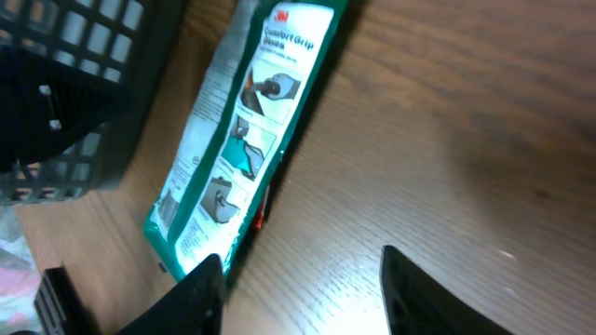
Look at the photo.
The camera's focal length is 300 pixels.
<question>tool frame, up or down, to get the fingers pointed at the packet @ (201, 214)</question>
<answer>down</answer>
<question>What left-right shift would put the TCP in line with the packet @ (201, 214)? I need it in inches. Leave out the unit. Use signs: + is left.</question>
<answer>3.2</answer>
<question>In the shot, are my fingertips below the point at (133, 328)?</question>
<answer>no</answer>
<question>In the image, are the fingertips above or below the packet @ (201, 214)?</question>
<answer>below</answer>
